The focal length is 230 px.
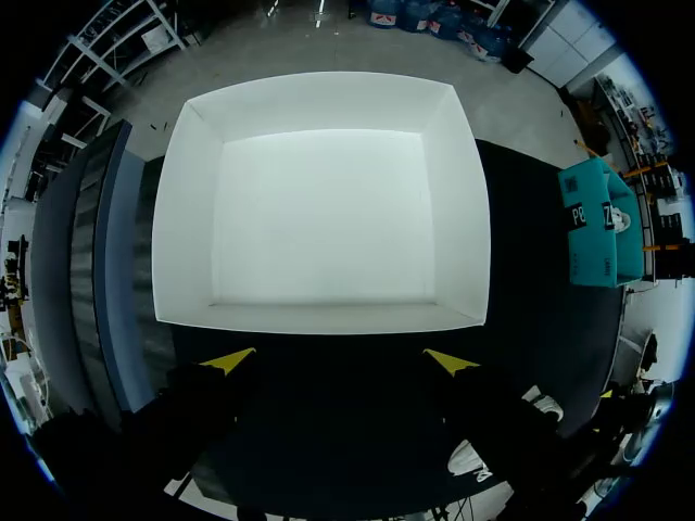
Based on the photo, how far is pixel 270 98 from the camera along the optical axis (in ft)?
0.827

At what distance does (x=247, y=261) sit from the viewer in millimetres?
344

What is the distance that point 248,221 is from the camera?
344mm

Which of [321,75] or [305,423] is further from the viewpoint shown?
[305,423]

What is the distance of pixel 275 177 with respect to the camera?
1.131ft

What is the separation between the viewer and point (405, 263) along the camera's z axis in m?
0.347

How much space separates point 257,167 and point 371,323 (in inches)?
12.10

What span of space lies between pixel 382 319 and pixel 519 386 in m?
0.425

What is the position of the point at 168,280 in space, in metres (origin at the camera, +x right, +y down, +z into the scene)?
(-0.220, 0.018, 0.227)

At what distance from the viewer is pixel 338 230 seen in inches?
13.63

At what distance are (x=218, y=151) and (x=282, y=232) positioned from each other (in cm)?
20.6

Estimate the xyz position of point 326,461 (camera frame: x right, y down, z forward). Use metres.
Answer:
(-0.036, 0.403, 0.344)

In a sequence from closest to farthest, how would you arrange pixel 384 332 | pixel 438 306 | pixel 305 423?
pixel 384 332, pixel 438 306, pixel 305 423

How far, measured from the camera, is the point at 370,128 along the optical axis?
13.58 inches

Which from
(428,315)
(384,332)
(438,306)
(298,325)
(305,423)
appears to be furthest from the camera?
(305,423)

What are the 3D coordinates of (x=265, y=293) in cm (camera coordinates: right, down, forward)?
(-12.3, 4.3, 34.4)

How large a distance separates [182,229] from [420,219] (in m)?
0.358

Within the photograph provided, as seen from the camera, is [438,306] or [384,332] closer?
[384,332]

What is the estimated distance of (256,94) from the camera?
0.239m

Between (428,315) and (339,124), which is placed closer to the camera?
(428,315)

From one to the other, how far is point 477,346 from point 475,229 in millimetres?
242

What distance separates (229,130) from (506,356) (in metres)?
0.674

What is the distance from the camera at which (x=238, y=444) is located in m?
0.341
